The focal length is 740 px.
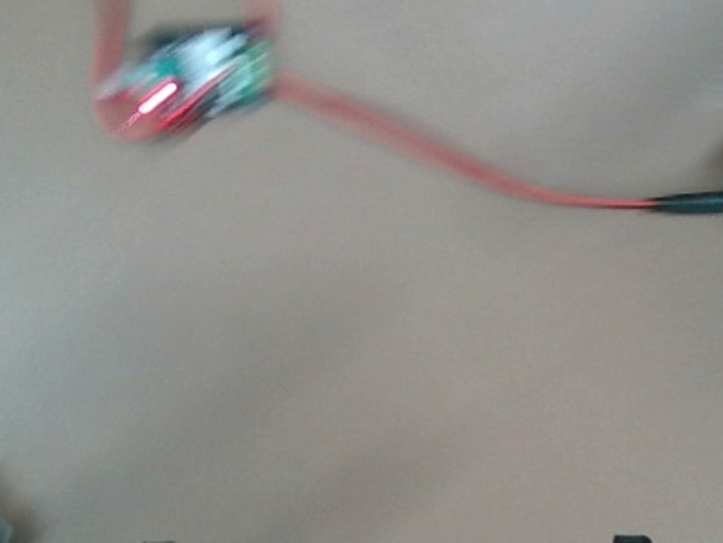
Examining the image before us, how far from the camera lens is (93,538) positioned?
0.38 m

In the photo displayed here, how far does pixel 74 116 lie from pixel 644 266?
0.902 feet

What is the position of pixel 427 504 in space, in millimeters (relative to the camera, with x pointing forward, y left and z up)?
(377, -35, -120)

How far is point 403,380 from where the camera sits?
1.196 ft

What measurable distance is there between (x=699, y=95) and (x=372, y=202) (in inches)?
6.57

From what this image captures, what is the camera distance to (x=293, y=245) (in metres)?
0.35

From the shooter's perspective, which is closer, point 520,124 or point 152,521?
point 520,124

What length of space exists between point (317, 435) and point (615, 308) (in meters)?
0.16

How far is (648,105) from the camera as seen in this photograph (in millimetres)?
342

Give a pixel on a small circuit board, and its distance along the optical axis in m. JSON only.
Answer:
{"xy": [194, 82], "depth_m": 0.327}

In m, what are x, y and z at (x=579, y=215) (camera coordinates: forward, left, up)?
(0.351, -0.107, 0.027)

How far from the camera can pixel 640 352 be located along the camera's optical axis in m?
0.36

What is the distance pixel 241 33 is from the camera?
32.5 centimetres

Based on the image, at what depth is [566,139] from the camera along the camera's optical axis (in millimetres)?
344

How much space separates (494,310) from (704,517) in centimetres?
17.1

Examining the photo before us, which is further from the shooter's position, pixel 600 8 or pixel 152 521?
pixel 152 521

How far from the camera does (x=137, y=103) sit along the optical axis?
1.095 ft
